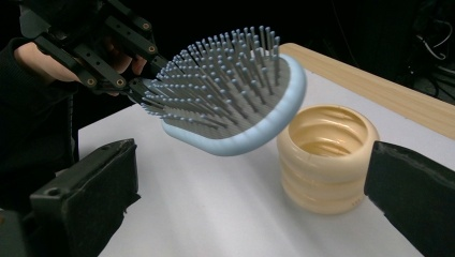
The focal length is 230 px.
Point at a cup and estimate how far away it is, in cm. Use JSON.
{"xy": [327, 137], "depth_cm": 29.4}
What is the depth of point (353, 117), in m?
0.26
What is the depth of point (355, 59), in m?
1.38
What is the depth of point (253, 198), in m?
0.31
